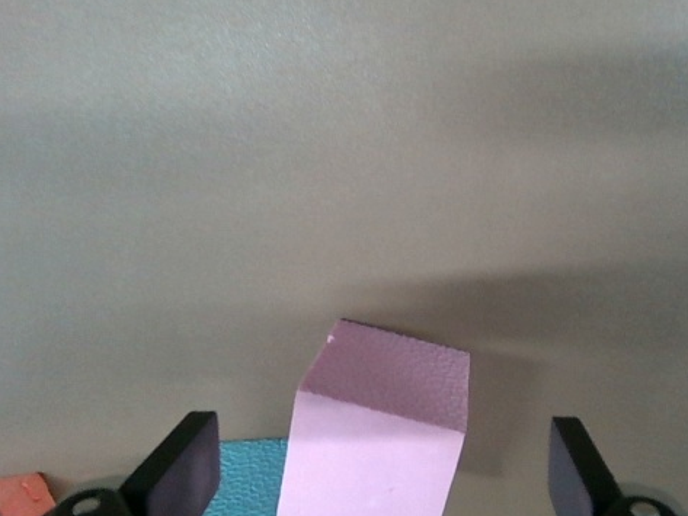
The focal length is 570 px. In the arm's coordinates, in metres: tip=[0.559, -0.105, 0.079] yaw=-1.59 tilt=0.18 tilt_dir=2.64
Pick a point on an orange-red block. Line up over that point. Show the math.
Orange-red block: at (2, 496)
Where the gripper would land: (412, 329)
Gap right in the picture ≈ -0.202 m
Gap up in the picture ≈ -0.086 m
Picture right, in the arm's axes = (cos(yaw), sin(yaw)) = (cos(-1.59), sin(-1.59)) = (-0.019, -1.000)
Picture up, in the arm's axes = (-sin(yaw), cos(yaw)) = (1.000, -0.019)
Move = gap right × picture right + gap up × picture up = -0.202 × (-0.019, -1.000) + (-0.086) × (1.000, -0.019) = (-0.082, 0.204) m
New position = tip + move = (0.559, -0.105) + (-0.082, 0.204) = (0.477, 0.099) m
Distance to move = √((-0.082)² + 0.204²) = 0.220 m
Lined up before moving (within 0.02 m)? 0.220 ≥ 0.02, so no
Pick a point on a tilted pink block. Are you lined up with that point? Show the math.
Tilted pink block: at (380, 460)
Where the gripper would land: (412, 329)
Gap right in the picture ≈ -0.007 m
Gap up in the picture ≈ -0.024 m
Picture right, in the arm's axes = (cos(yaw), sin(yaw)) = (cos(-1.59), sin(-1.59)) = (-0.019, -1.000)
Picture up, in the arm's axes = (-sin(yaw), cos(yaw)) = (1.000, -0.019)
Move = gap right × picture right + gap up × picture up = -0.007 × (-0.019, -1.000) + (-0.024) × (1.000, -0.019) = (-0.024, 0.007) m
New position = tip + move = (0.559, -0.105) + (-0.024, 0.007) = (0.535, -0.098) m
Distance to move = √((-0.024)² + 0.007²) = 0.025 m
Lined up (within 0.02 m)? 0.025 ≥ 0.02, so no
